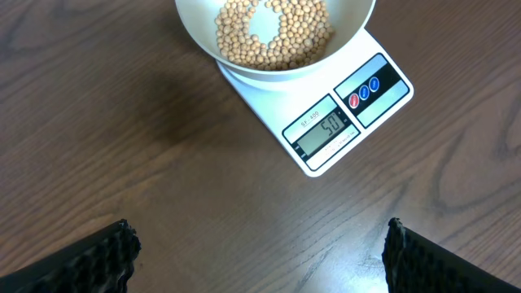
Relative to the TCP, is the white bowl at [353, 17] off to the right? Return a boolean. True
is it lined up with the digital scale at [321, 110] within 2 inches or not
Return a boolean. False
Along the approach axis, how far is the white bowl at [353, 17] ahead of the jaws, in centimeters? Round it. Approx. 19 centimeters
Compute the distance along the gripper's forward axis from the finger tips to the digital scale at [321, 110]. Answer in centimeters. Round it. Approx. 20 centimeters
